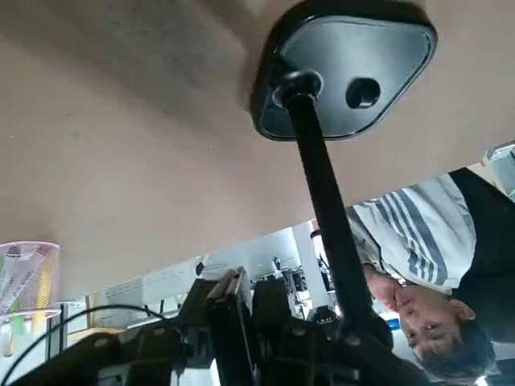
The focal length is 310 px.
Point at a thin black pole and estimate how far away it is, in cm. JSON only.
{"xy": [352, 295], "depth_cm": 17.2}
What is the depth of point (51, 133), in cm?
24.0
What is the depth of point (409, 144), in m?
0.406
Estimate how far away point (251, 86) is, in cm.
24.2
